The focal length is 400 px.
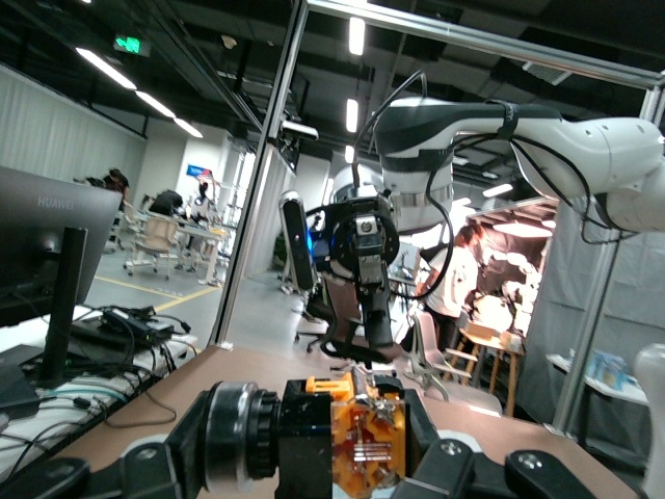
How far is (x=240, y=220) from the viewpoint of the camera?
4.363ft

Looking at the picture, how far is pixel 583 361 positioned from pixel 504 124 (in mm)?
1182

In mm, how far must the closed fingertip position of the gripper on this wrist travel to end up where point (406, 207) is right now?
414

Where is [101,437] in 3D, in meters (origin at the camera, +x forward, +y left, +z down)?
(0.710, 0.417, 0.326)

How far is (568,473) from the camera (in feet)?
0.325

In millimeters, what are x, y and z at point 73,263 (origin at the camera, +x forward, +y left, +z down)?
(849, 558, 20)

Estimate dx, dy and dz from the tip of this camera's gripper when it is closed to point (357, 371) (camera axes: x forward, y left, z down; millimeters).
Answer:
(-14, -19, -18)

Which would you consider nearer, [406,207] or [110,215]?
[406,207]

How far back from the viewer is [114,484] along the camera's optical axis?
0.100 m

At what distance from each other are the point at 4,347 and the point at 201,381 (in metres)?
0.443

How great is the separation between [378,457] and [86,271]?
1135mm

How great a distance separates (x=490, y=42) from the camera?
124.2 cm

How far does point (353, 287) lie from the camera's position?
50.1 centimetres

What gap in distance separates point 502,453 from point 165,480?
118.7 cm

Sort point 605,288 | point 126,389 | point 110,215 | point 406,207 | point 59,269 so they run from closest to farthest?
1. point 406,207
2. point 59,269
3. point 126,389
4. point 110,215
5. point 605,288

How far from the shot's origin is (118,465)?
107mm

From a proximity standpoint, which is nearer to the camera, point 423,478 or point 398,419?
point 423,478

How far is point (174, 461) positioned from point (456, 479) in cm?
7.9

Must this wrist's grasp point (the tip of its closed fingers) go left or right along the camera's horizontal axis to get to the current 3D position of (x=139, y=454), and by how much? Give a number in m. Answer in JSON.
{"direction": "left", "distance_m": 0.044}

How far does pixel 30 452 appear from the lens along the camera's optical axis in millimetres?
632

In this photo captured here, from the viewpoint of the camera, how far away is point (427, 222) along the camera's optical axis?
1.821 ft

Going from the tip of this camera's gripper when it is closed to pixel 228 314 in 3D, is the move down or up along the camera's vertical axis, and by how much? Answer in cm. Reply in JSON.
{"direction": "down", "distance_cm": 14.0}

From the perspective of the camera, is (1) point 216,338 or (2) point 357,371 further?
(1) point 216,338

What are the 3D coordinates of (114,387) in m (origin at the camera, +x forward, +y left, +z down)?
(0.893, 0.494, 0.298)

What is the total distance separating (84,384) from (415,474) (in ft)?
3.253

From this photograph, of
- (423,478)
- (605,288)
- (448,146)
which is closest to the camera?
(423,478)

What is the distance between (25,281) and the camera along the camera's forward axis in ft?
2.704
